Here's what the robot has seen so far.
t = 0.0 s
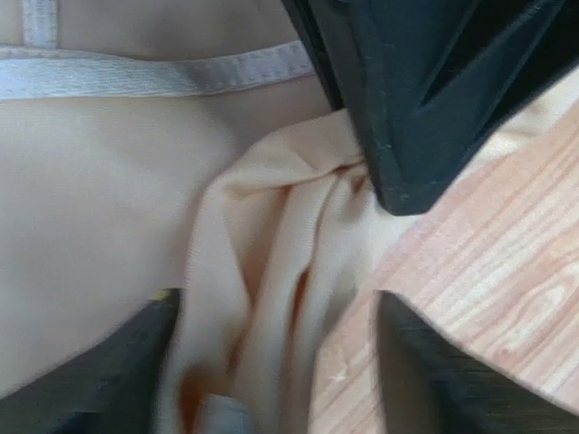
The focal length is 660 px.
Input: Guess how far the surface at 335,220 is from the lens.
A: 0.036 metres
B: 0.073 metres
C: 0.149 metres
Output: C
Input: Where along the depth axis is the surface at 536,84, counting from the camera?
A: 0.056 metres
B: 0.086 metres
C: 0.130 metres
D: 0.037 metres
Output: C
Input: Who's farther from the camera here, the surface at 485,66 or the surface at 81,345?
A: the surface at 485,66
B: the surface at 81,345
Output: B
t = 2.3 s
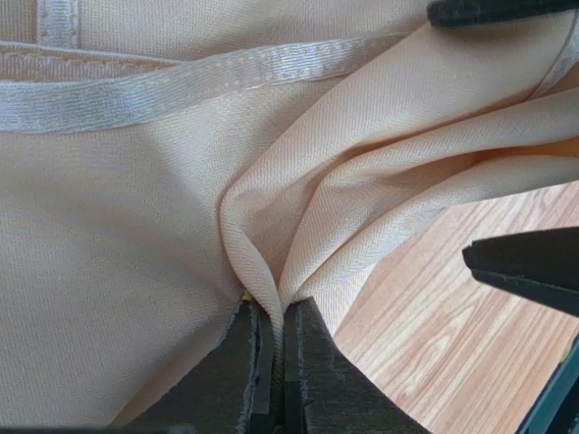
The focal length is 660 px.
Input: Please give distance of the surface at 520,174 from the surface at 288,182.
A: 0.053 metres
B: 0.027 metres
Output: A
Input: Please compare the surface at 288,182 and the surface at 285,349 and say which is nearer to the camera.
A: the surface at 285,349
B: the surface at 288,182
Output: A
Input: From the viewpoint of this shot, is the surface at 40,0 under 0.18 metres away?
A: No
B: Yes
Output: B
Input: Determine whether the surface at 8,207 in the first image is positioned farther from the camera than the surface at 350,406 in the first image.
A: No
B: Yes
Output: A
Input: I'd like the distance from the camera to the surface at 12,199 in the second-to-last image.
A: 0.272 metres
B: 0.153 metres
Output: B
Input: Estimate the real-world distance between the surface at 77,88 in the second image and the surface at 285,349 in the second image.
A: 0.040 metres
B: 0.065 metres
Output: B
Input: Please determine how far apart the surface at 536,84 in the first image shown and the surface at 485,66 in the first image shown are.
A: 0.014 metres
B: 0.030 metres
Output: A
